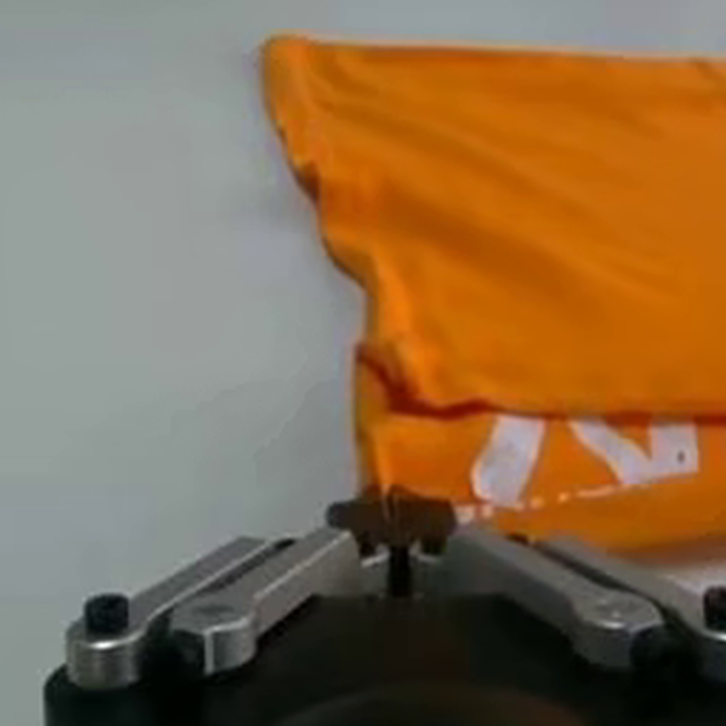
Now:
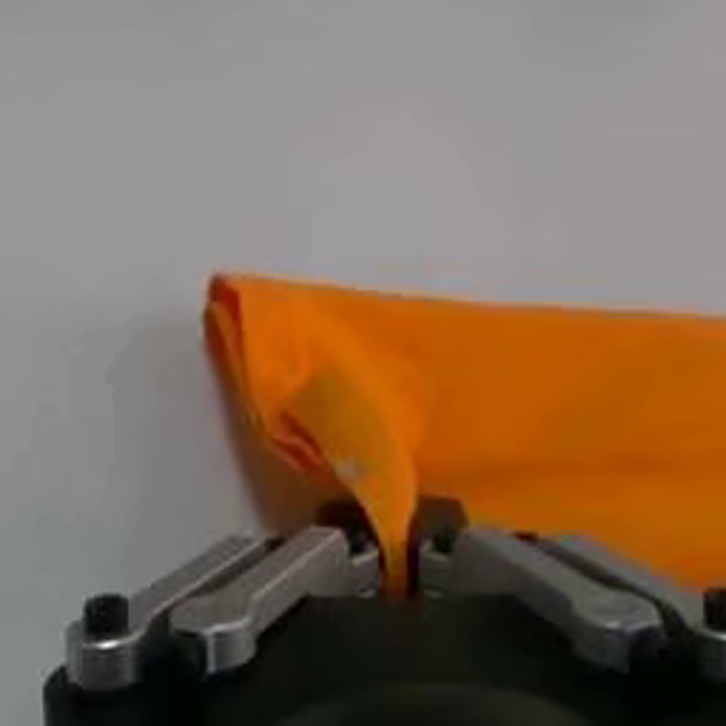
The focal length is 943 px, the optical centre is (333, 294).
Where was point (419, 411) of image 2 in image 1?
[531, 373]
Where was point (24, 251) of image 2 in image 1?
[163, 291]
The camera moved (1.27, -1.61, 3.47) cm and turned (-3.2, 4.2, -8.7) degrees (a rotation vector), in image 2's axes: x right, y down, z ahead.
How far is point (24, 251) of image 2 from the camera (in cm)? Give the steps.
Match in image 1: (163, 291)
Lens distortion: small
With the camera's turn undone = (163, 291) rotated by (3.2, -4.2, 8.7) degrees = (97, 206)
Disparity in x = 97 - 24 = 73 px
Pixels from centre = 97 - 333 = -236 px
Depth = (focal length * move right - pixels from centre * move ahead) / disparity = (943 * 1.27 - (-236) * 3.47) / 73 = (1197.61 - (-818.92)) / 73 = 2016.53 / 73 = 27.6 cm
